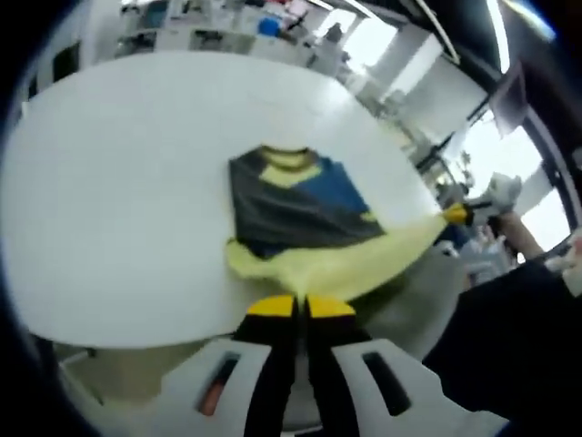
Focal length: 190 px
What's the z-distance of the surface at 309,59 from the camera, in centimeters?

200.3 cm from the camera.

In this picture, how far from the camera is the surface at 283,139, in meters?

Roughly 0.472 m from the viewpoint.

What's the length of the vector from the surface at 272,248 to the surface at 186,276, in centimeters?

It comes to 13.9 cm.

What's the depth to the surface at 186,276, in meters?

0.227 m, roughly.

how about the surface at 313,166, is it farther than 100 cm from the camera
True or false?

false

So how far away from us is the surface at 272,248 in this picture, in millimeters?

It's 300 mm away.

